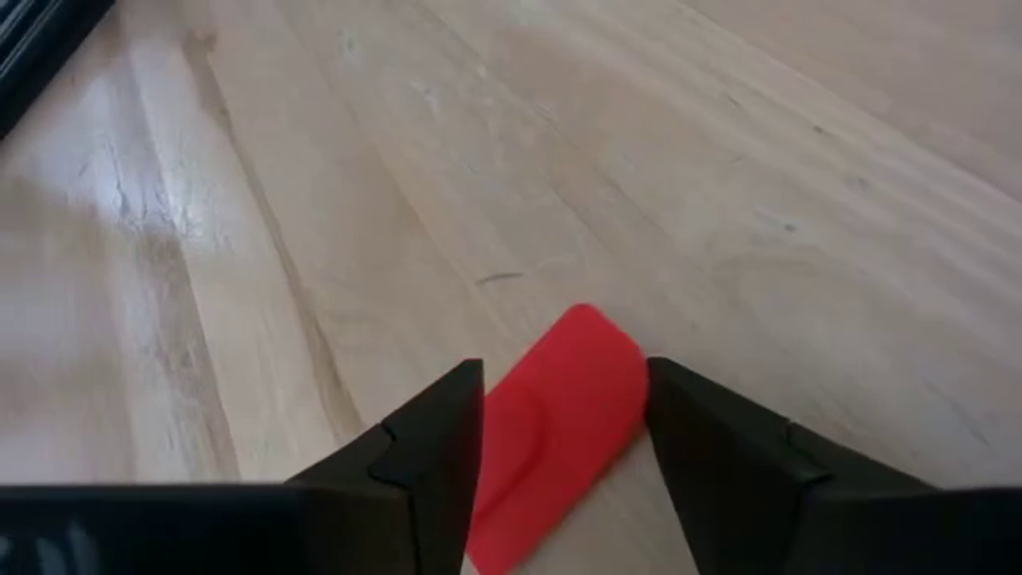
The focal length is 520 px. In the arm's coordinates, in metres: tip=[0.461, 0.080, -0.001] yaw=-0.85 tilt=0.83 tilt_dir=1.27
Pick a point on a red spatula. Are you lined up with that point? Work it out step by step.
Red spatula: at (559, 406)
Going straight down, the gripper lands at: (563, 377)
Gap right in the picture ~ 0.000 m
Gap up in the picture ~ -0.007 m
Picture right, in the arm's axes = (cos(yaw), sin(yaw)) = (cos(-0.85), sin(-0.85)) = (0.660, -0.751)
Picture up, in the arm's axes = (-sin(yaw), cos(yaw)) = (0.751, 0.660)
Move = gap right * picture right + gap up * picture up = 0.000 * (0.660, -0.751) + (-0.007) * (0.751, 0.660) = (-0.005, -0.005) m
New position = tip + move = (0.461, 0.080) + (-0.005, -0.005) = (0.456, 0.075) m
Length of the move = sqrt((-0.005)**2 + (-0.005)**2) = 0.007 m
Lined up (within 0.02 m)? 0.007 < 0.02, so yes
